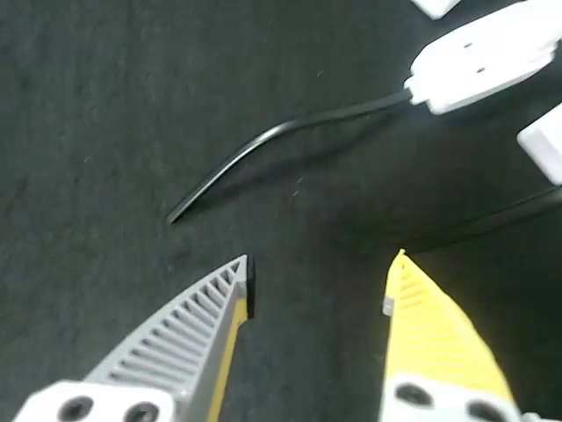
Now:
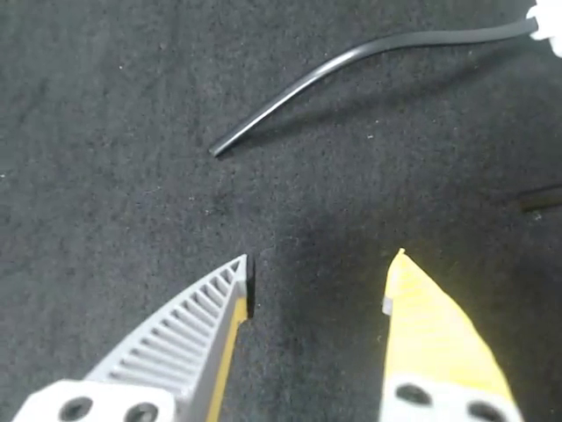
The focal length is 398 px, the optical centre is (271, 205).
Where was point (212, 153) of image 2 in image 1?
[169, 220]
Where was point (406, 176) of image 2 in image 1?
[326, 223]
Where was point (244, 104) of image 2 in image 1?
[190, 177]
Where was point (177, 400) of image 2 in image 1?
on the gripper
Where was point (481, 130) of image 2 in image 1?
[382, 179]
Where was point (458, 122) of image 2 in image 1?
[363, 175]
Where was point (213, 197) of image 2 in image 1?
[173, 257]
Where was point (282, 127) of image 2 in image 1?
[223, 194]
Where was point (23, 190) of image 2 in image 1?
[15, 269]
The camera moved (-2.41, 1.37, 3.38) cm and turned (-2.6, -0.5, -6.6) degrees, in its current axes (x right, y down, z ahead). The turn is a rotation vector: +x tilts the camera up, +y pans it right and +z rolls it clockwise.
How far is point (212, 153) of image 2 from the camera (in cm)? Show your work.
Match in image 1: (169, 220)
Lens distortion: small
Without the rotation = (169, 220) rotated by (2.6, 0.5, 6.6) degrees = (173, 190)
Shift in x = 173 - 212 = -39 px
Pixels from centre = 173 - 271 = -98 px
Depth = (focal length * move right - pixels from centre * move ahead) / shift = (398 * (-2.41) - (-98) * 3.38) / (-39) = (-959.18 - (-331.24)) / (-39) = -627.94 / (-39) = 16.1 cm
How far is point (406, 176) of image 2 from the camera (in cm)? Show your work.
Match in image 1: (326, 223)
Lens distortion: small
Without the rotation = (326, 223) rotated by (2.6, 0.5, 6.6) degrees = (328, 211)
Shift in x = 328 - 406 = -78 px
Pixels from centre = 328 - 271 = 57 px
Depth = (focal length * move right - pixels from centre * move ahead) / shift = (398 * (-2.41) - 57 * 3.38) / (-78) = (-959.18 - 192.66) / (-78) = -1151.84 / (-78) = 14.8 cm
